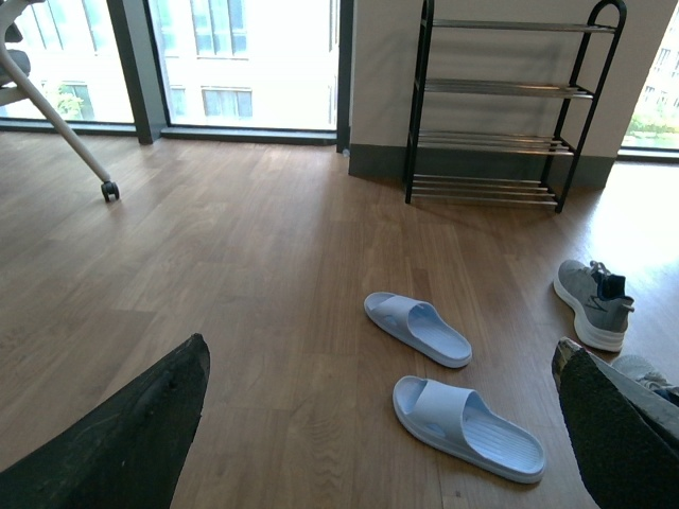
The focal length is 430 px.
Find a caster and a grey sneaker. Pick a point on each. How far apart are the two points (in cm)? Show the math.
Caster: pixel (109, 188), depth ≈ 134.4 cm
Grey sneaker: pixel (592, 291), depth ≈ 79.9 cm
Difference across the image ≈ 124.8 cm
Depth difference = 134.4 - 79.9 = 54.5 cm
Straight-line distance = √(difference across the image² + depth difference²) = √(124.8² + 54.5²) = 136.2 cm
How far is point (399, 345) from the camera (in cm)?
78.1
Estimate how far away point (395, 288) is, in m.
0.92
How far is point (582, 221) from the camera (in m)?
1.18
